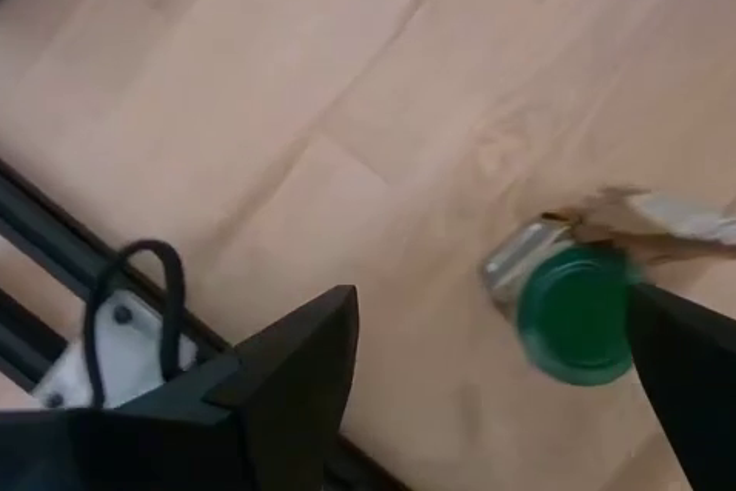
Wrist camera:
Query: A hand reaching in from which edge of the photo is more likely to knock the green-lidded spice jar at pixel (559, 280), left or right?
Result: right
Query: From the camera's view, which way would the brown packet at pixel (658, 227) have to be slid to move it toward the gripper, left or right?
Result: left
